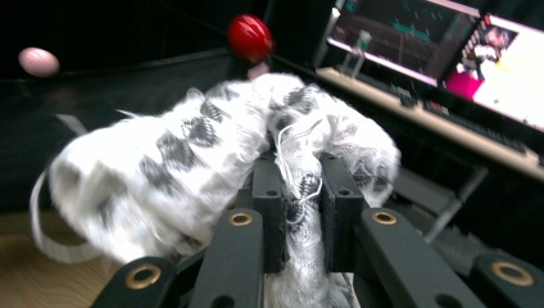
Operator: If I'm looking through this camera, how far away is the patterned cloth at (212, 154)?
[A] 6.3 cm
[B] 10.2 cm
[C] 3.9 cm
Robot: [B] 10.2 cm
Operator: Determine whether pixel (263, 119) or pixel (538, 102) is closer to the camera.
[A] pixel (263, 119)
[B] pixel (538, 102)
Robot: [A] pixel (263, 119)
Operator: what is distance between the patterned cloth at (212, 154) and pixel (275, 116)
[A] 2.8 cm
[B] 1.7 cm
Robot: [A] 2.8 cm
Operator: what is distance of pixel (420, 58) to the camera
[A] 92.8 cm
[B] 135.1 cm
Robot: [B] 135.1 cm
